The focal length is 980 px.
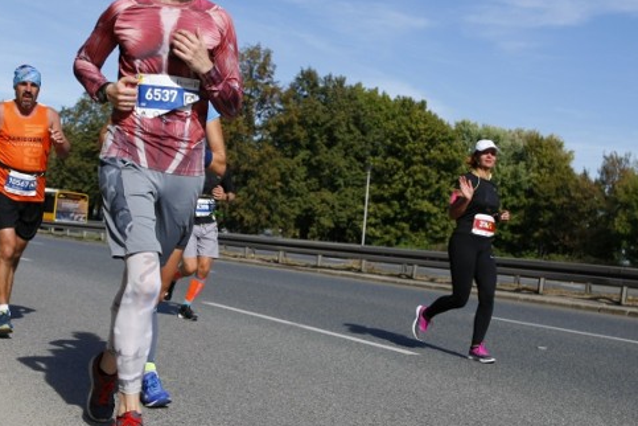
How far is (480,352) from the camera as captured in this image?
8.33 metres

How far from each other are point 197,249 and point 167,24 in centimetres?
588

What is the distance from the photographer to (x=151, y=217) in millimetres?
4250

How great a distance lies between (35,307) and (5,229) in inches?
87.9

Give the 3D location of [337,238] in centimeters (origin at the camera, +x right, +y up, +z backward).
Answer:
(147, -208, -7889)

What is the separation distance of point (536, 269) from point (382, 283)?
3759 millimetres

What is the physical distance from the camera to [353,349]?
27.5 ft

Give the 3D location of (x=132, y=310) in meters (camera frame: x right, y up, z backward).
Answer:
(-0.82, -0.43, -4.25)

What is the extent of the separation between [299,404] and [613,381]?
3.07 meters

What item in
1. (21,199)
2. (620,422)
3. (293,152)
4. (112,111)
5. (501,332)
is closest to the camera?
(112,111)

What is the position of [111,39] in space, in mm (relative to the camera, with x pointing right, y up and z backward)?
(-946, 792, -4429)

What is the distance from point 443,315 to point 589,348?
3116mm

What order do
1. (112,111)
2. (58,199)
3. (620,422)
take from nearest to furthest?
(112,111)
(620,422)
(58,199)

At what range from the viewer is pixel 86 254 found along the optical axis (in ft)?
76.6

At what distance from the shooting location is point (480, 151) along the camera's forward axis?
8607 millimetres

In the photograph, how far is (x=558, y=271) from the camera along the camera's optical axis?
20.5 meters

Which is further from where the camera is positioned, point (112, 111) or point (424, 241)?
point (424, 241)

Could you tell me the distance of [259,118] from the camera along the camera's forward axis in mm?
68003

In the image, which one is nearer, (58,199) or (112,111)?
(112,111)

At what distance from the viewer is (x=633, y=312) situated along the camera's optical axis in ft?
57.5

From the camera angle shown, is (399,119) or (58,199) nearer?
(58,199)

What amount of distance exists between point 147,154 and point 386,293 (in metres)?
14.0

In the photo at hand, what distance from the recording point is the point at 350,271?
2678 centimetres
